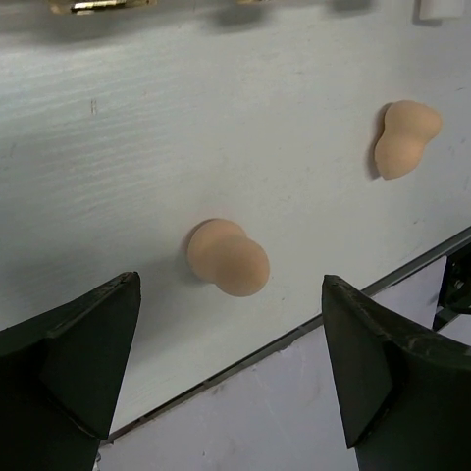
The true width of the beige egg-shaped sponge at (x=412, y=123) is 1.3 in.
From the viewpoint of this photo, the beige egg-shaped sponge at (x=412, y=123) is 10.3 in away.
